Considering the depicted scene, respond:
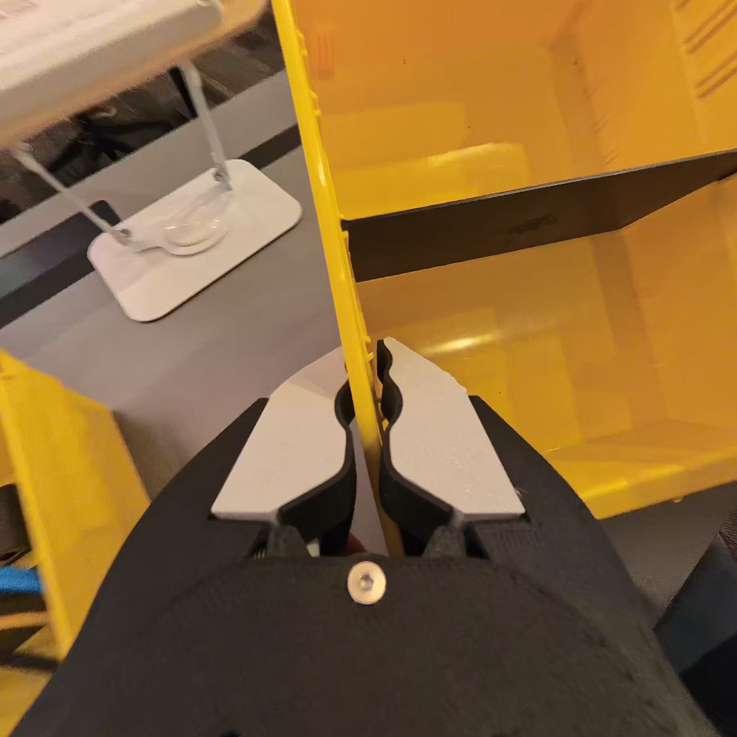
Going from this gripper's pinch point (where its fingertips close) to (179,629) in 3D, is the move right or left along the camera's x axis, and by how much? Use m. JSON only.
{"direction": "left", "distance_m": 0.027}

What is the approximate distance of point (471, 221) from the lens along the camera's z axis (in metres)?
0.144

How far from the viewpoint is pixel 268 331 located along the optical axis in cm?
30.8

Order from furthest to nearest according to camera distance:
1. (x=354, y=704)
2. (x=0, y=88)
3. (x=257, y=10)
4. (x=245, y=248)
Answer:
1. (x=245, y=248)
2. (x=257, y=10)
3. (x=0, y=88)
4. (x=354, y=704)

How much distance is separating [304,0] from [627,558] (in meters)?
0.379

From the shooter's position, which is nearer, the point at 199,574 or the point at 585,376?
the point at 199,574

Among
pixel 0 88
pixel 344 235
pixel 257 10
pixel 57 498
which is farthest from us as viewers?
pixel 257 10

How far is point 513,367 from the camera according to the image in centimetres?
19.3

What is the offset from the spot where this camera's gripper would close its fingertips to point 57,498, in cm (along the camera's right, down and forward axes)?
(-16.6, 8.0, 2.2)

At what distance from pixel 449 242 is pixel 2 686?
395 millimetres

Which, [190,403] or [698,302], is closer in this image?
[698,302]

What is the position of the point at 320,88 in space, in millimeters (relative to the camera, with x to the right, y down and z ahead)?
(-29, -172, 190)

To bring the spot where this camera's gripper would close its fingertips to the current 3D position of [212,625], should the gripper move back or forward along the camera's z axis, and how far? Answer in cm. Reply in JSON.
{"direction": "back", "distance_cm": 9.8}

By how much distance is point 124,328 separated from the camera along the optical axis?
0.326 metres

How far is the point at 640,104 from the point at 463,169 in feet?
0.331

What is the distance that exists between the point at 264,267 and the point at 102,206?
269mm

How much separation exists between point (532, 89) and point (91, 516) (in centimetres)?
37.7

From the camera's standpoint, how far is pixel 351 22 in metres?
0.169

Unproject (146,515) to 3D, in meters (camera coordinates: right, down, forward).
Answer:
(-0.045, 0.030, 0.062)

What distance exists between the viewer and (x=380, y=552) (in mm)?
222

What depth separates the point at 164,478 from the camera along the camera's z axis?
259 millimetres

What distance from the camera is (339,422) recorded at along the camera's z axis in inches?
3.35

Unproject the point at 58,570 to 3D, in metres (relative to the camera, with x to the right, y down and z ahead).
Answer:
(-0.143, 0.093, 0.142)

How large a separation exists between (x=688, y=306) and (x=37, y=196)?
249.7cm

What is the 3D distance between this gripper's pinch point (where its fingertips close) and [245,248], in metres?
0.281

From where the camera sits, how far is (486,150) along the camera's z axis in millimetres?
196

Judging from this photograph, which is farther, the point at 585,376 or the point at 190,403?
the point at 190,403
